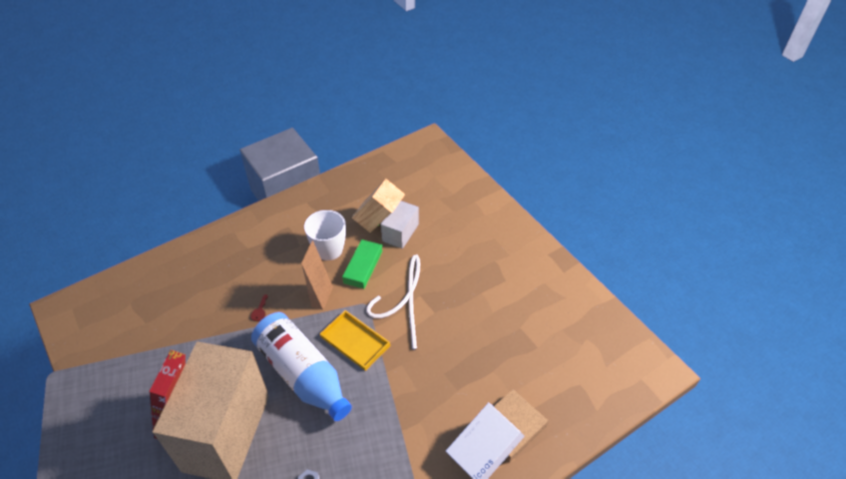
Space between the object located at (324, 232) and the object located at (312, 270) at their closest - 40 mm
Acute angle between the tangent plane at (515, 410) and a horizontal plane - 0°
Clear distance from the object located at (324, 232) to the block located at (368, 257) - 23 mm
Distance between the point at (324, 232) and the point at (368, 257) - 96 mm
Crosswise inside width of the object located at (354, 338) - 51 mm
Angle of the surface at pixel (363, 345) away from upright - 90°
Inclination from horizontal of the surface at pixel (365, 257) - 0°
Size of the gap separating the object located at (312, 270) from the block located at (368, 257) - 17 mm
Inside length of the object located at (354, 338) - 88 mm
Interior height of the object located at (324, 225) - 60 mm
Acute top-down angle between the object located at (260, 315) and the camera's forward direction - 11°
